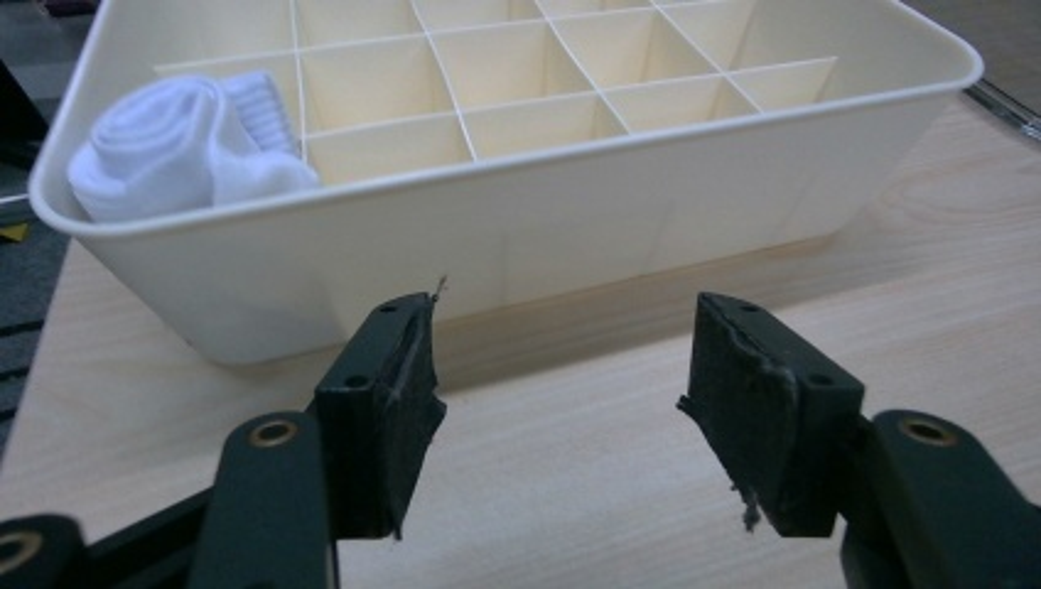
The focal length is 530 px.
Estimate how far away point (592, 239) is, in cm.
18.0
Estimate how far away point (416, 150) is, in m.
0.21
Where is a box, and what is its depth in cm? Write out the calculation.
Position in the image: (590, 209)
Opposite edges: (33, 181), (885, 181)
Span in the image = 885 - 33 = 852 px
True span: about 27.3 cm
Depth = focal length * true span / span in the image = 530 * 27.3 / 852 = 17.0 cm
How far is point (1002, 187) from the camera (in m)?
0.26
